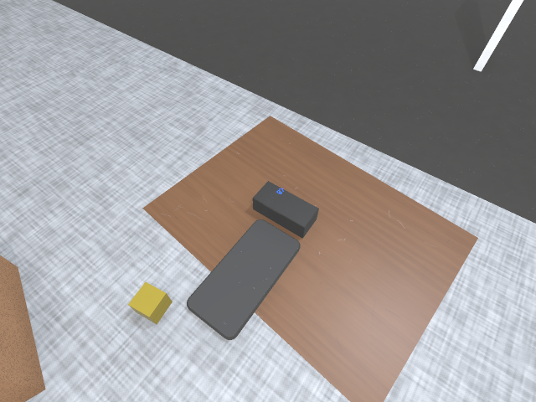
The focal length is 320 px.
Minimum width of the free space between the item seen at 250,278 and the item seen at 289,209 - 0.3in
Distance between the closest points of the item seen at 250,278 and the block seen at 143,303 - 0.7in
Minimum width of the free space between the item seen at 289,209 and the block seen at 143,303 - 6.1in
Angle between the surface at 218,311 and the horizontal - 0 degrees
